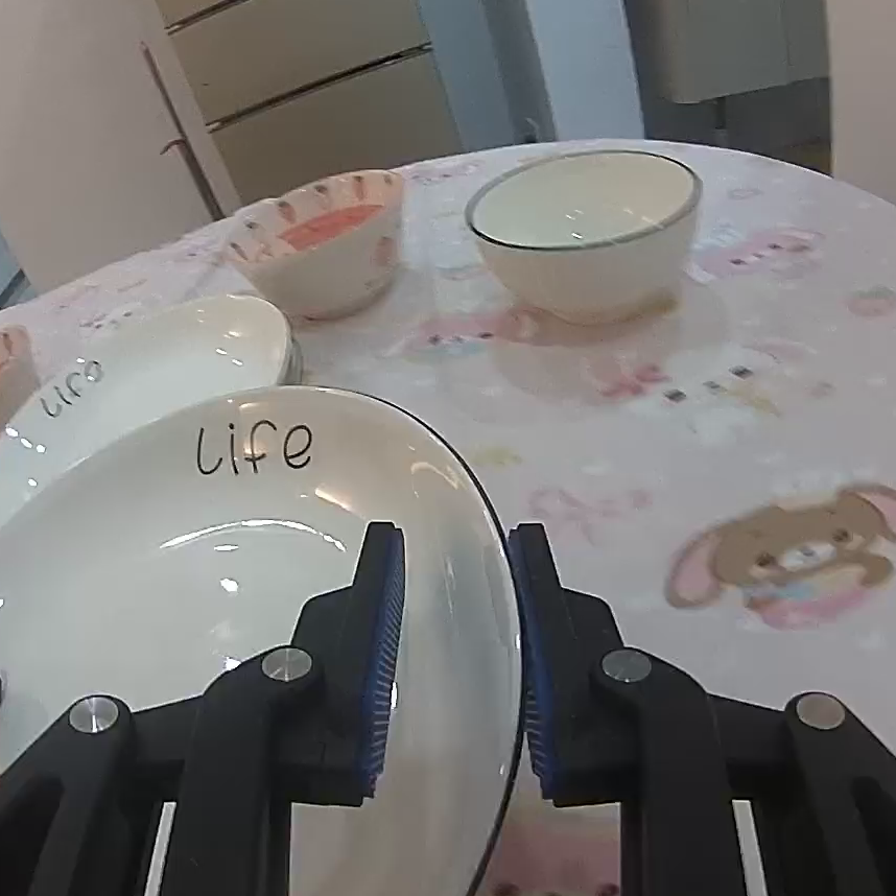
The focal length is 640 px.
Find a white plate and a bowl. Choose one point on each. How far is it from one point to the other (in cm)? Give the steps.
White plate: pixel (229, 343), depth ≈ 35.1 cm
Bowl: pixel (322, 248), depth ≈ 33.9 cm
Offset in the image plane ≈ 7.6 cm
Depth offset = 35.1 − 33.9 = 1.2 cm
Straight-line distance = √(offset in the image plane² + depth offset²) = √(7.6² + 1.2²) = 7.7 cm
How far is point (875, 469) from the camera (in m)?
0.203
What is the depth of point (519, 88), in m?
1.652
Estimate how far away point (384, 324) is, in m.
0.372
